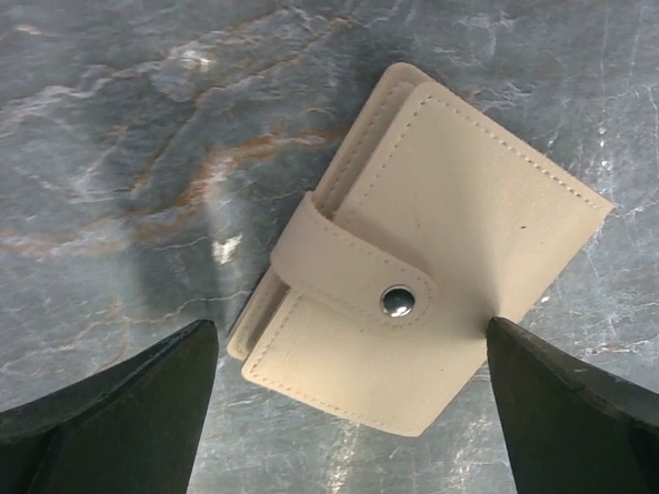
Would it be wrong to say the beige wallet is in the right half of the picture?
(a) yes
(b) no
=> b
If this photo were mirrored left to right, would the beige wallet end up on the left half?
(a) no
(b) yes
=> b
